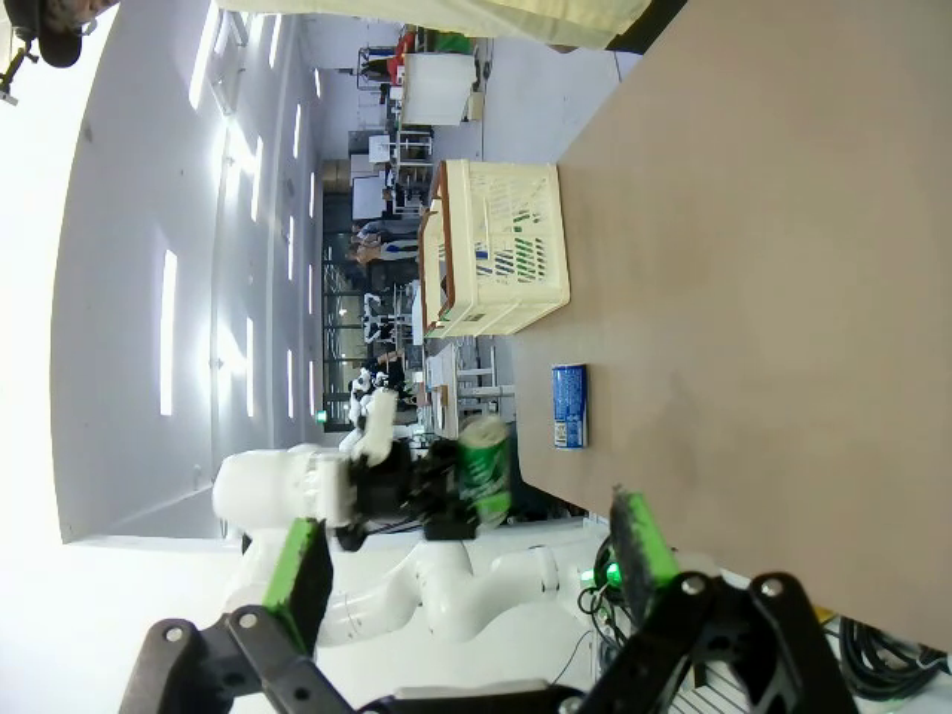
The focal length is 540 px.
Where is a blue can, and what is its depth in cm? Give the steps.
Pixel: (570, 378)
Edge pixels: (569, 365), (569, 448)
Apparent span = 448 − 365 = 83 px
Actual span ≈ 13.4 cm
Depth = focal length × actual span ÷ apparent span = 540 × 13.4 ÷ 83 = 87.2 cm
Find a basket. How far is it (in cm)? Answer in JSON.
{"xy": [494, 268], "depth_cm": 84.8}
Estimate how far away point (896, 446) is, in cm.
28.6
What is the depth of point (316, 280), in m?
5.003
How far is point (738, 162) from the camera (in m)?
0.437
